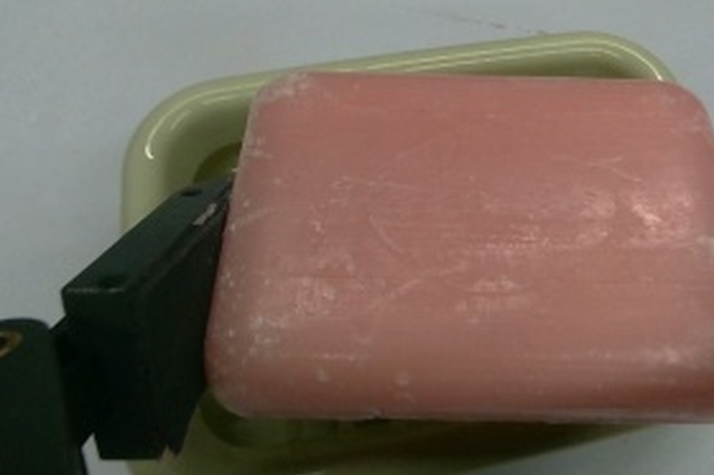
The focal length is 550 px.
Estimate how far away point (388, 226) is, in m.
0.07
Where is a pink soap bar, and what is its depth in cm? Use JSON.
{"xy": [488, 269], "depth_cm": 7.1}
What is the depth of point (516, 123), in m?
0.08
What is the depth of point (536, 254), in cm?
7.3
